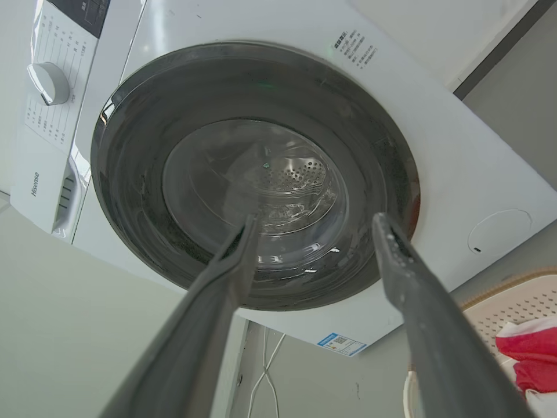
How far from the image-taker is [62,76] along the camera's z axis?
411 mm

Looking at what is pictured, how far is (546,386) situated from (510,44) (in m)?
0.964

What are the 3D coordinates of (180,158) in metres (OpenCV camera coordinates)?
(-0.145, -0.077, 0.444)

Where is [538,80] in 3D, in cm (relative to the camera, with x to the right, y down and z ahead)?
(67.1, -33.3, 64.6)

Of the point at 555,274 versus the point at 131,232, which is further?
the point at 131,232

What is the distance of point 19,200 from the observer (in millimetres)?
561

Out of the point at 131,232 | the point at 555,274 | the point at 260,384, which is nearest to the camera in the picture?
the point at 555,274

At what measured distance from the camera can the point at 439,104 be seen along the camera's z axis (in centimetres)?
35.6

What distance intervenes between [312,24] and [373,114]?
0.412ft

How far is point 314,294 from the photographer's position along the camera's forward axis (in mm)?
568

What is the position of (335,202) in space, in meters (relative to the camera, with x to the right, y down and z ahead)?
(0.100, -0.012, 0.494)

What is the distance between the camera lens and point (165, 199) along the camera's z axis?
1.611ft

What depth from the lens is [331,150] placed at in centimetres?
38.6

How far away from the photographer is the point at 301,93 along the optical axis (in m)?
0.332

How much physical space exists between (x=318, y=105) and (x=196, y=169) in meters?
0.231

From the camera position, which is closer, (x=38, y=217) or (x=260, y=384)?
(x=38, y=217)

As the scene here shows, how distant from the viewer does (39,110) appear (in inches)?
17.83

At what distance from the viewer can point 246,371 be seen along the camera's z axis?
1.420 meters

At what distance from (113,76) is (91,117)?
0.261ft

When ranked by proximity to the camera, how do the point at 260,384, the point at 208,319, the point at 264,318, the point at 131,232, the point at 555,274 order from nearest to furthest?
the point at 208,319 < the point at 555,274 < the point at 131,232 < the point at 264,318 < the point at 260,384

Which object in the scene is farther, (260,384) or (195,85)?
(260,384)

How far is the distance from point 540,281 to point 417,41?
0.800 m

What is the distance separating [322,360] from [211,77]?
0.917 meters
